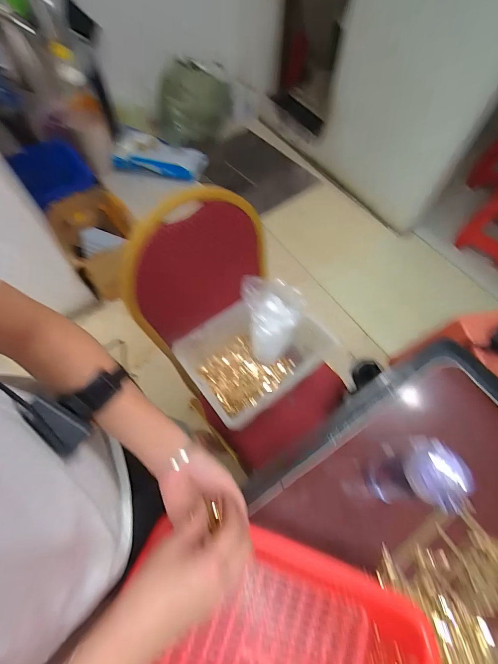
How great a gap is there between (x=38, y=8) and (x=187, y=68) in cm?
79.5

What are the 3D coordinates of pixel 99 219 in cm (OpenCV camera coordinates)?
(-78.2, -59.4, 161.8)

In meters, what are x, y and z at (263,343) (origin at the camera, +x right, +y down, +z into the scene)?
(0.044, 0.033, 0.883)

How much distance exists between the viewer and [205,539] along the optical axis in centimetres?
29.2

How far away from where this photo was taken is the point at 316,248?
7.007 ft

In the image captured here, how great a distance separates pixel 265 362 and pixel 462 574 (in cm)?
62.7

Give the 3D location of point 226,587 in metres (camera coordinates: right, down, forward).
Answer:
(-0.019, 0.220, 0.257)

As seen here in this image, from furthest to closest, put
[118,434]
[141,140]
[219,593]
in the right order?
1. [141,140]
2. [118,434]
3. [219,593]

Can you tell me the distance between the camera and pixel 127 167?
2.078 metres

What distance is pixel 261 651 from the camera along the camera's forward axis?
437mm

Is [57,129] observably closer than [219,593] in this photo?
No

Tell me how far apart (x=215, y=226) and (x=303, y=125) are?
2039 millimetres

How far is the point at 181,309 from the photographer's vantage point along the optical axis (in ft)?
2.549

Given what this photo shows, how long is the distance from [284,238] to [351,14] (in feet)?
3.837

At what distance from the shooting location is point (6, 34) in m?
1.255

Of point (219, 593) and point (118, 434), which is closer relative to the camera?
point (219, 593)

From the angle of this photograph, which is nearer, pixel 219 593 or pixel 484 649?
pixel 219 593

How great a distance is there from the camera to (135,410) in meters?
0.363

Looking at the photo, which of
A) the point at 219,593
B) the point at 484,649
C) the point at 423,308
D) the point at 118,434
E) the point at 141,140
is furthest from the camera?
the point at 141,140

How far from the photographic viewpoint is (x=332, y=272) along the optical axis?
2.109 m

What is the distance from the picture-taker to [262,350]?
900mm

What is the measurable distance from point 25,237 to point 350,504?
59.57 inches

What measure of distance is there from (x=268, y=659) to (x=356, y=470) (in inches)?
12.39
